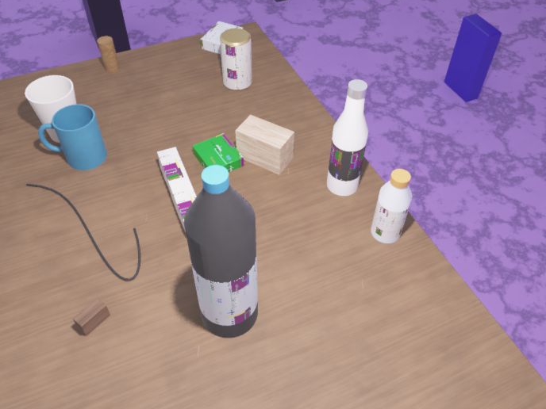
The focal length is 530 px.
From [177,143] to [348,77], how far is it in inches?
55.35

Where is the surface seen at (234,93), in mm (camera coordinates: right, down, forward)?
(-86, -248, 1189)

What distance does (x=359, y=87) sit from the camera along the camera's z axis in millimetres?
833

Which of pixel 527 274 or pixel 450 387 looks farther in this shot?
pixel 527 274

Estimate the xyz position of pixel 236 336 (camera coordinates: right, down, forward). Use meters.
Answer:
(-0.054, 0.199, 0.805)

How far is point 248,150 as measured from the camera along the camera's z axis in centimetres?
102.8

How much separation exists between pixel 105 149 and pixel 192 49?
1.280 ft

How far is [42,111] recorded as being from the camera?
3.297ft

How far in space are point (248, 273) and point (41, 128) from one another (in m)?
0.541

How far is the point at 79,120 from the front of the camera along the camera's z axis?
1.028m

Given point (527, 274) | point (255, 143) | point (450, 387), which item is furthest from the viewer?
point (527, 274)

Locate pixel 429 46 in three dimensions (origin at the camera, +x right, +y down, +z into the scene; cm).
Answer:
(73.6, -74.3, 247.6)

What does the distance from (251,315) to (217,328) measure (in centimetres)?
5.4

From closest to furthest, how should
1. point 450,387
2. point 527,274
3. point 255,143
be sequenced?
1. point 450,387
2. point 255,143
3. point 527,274

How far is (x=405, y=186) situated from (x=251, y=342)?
33.8 cm

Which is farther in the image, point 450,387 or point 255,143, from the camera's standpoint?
point 255,143

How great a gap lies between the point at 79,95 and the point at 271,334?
71.5 cm

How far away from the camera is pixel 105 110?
1.147 m

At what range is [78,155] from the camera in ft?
3.282

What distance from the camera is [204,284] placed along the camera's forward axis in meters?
0.704

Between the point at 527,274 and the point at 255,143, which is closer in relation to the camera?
the point at 255,143

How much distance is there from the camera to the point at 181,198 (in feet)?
3.036

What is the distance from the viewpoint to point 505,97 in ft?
7.313
